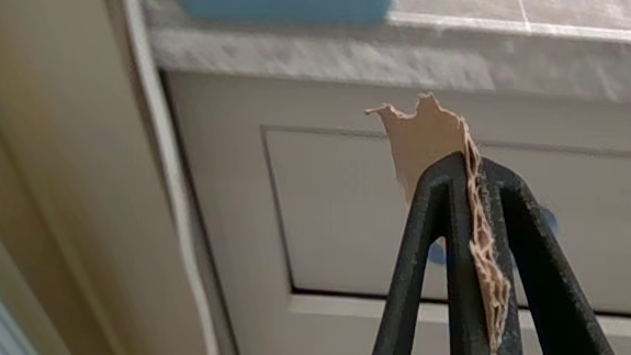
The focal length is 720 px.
Give the depth of the surface at (594, 168) relative to the camera.
Options: 89.7 centimetres | 20.3 centimetres | 42.7 centimetres
Answer: 42.7 centimetres
I'd like to know the distance between the surface at (284, 274) and the surface at (187, 96).
Options: 30.1 centimetres | 47.2 centimetres | 19.1 centimetres
Answer: 19.1 centimetres
What's the depth of the surface at (284, 274) in this frame?
Options: 121.4 centimetres | 56.8 centimetres | 259.2 centimetres | 26.6 centimetres
Answer: 56.8 centimetres
